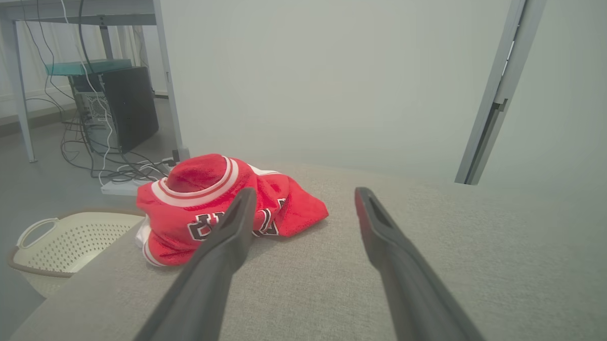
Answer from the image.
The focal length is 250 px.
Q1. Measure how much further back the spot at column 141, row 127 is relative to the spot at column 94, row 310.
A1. 1.45 metres

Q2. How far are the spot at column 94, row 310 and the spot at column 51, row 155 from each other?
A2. 1.82 metres

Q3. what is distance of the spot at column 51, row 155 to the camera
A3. 1.46 metres

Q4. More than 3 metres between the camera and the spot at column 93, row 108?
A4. no

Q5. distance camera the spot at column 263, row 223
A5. 0.26 metres

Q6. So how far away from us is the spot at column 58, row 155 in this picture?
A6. 1.46 metres

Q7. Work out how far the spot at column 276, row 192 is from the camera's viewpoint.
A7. 0.31 metres

